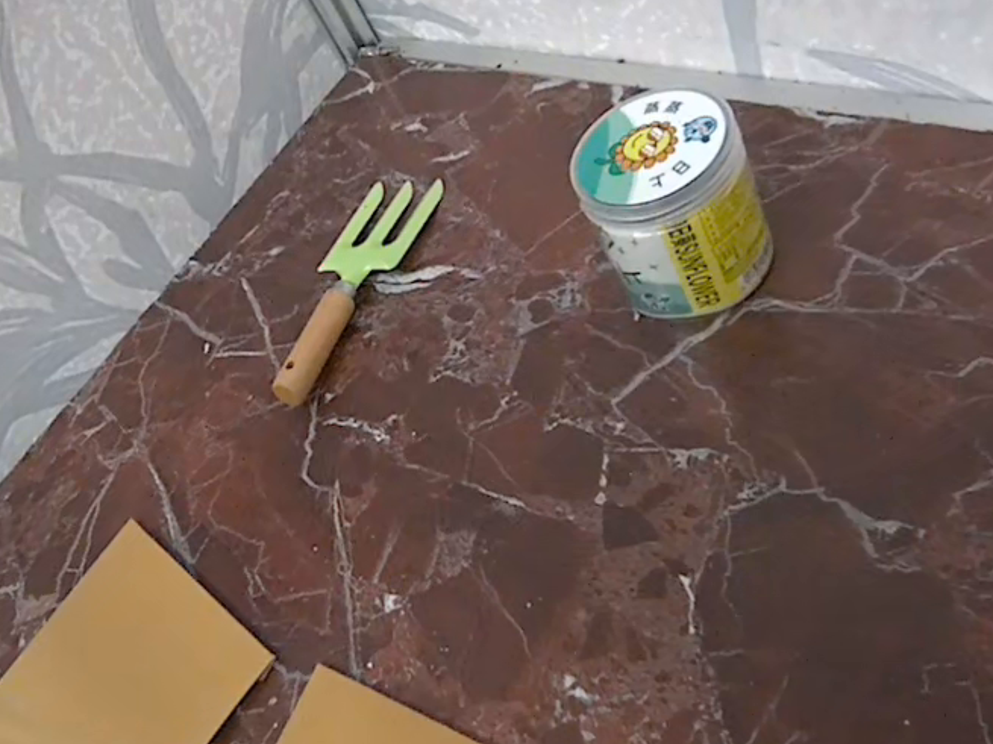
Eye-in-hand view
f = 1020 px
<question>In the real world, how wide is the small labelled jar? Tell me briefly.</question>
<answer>I'd say 7.7 centimetres.</answer>
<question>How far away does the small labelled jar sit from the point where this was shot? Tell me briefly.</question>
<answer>Around 51.2 centimetres.</answer>
